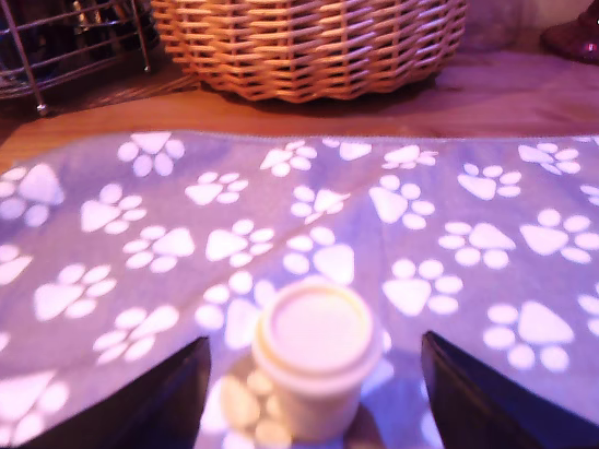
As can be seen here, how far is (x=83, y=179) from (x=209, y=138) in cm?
7.3

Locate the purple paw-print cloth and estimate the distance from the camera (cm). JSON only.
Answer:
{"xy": [466, 248], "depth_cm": 22.0}

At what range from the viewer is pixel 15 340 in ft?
0.61

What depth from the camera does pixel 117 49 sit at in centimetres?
38.6

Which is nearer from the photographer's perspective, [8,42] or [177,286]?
[177,286]

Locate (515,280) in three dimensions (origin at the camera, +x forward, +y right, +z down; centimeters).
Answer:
(20.3, 8.9, 2.3)

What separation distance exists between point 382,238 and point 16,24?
0.28 meters

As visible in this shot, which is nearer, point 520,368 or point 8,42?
point 520,368

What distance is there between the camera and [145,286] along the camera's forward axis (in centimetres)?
20.8

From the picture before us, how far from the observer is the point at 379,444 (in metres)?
0.15

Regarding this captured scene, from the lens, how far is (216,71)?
1.095 feet

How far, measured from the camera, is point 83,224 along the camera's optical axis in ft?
0.80

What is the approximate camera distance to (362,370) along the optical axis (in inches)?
4.99

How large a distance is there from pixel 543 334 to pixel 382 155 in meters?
0.14

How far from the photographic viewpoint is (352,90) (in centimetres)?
32.8

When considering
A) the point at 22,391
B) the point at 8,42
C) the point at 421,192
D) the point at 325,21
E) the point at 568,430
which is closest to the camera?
the point at 568,430

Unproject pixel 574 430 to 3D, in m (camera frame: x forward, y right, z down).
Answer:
(0.078, 0.043, 0.033)

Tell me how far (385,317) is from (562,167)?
0.15m

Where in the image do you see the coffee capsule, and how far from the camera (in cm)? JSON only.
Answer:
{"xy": [318, 346], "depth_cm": 12.9}
